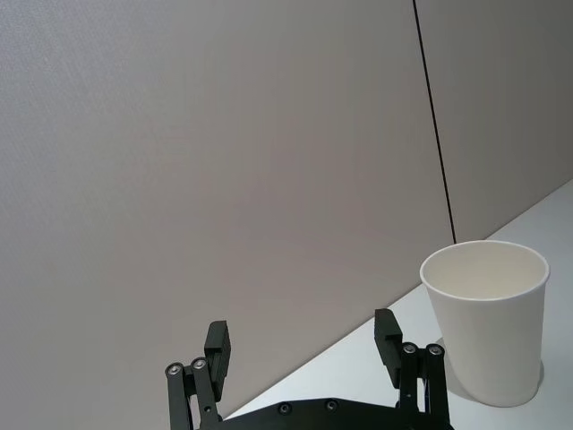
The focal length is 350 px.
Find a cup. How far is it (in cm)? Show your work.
Position in the image: (484, 284)
Opposite edges: (473, 396), (487, 240)
Apparent size = √((487 − 473)² + (396 − 240)²) = 157 px
Real size ≈ 13.1 cm
Distance from the camera = focal length × real size ÷ apparent size = 350 × 13.1 ÷ 157 = 29.2 cm
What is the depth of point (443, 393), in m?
0.13
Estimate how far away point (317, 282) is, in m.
0.39
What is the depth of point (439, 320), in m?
0.28
